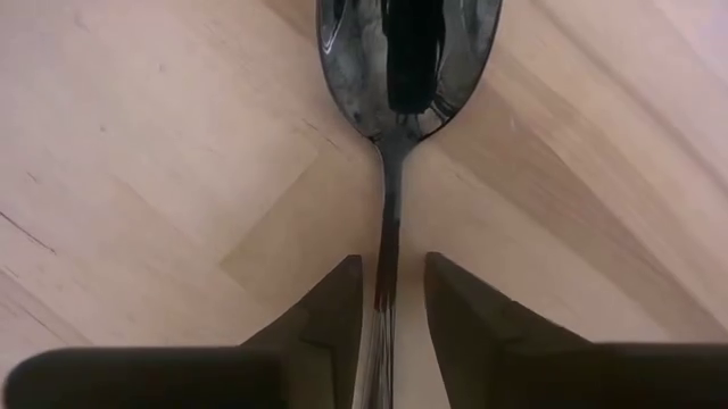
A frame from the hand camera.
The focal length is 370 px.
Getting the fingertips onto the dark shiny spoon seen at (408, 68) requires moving 0.1 cm right, 5.6 cm up and 0.2 cm back.
